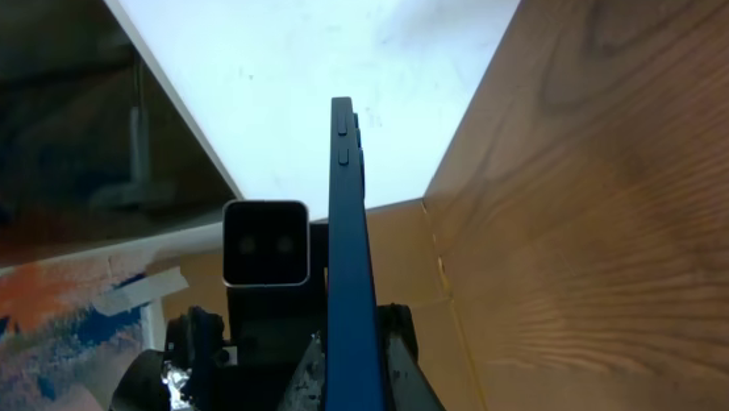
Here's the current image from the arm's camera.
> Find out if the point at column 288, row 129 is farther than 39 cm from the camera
Yes.
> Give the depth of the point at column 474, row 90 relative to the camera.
56 cm.
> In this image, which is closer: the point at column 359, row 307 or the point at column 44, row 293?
The point at column 359, row 307.
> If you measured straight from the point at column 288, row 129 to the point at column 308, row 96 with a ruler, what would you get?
8 cm.
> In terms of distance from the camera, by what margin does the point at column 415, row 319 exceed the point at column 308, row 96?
40 cm.
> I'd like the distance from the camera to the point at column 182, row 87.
43 cm.
